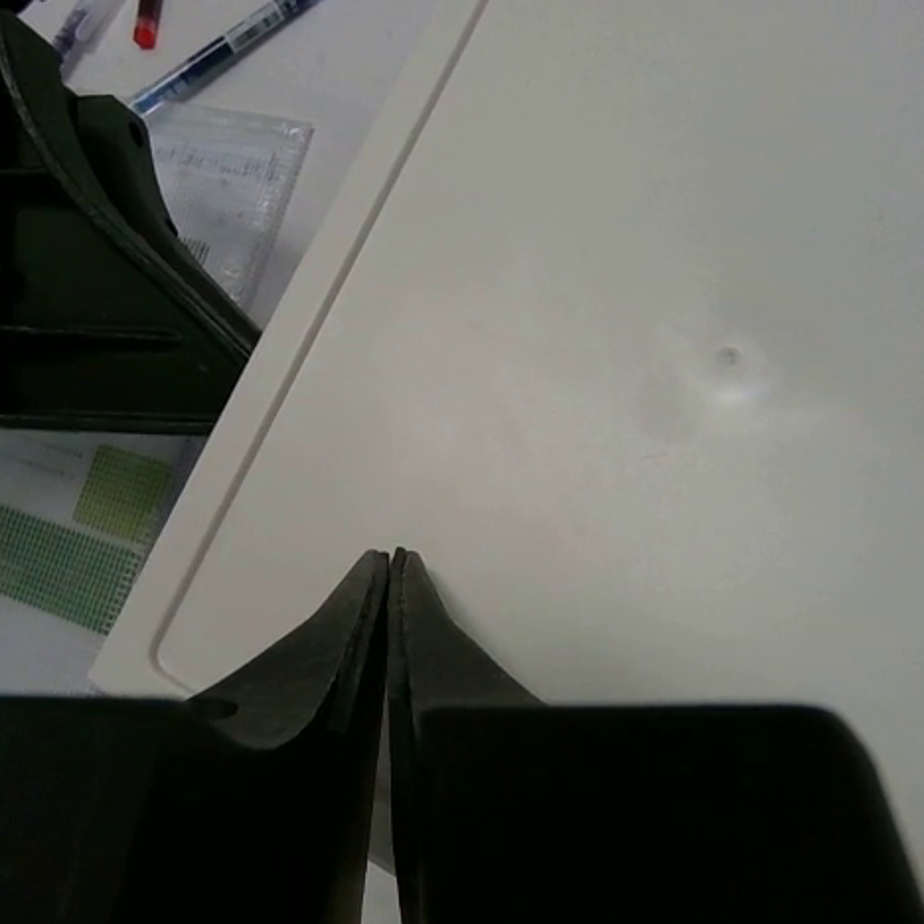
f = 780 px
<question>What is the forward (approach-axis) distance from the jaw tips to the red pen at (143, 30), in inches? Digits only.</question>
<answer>13.4</answer>
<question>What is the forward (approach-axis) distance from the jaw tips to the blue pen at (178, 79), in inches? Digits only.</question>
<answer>12.0</answer>
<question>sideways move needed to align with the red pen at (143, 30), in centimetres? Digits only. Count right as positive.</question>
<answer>-13.7</answer>
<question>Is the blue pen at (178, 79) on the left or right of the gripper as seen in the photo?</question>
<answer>left</answer>
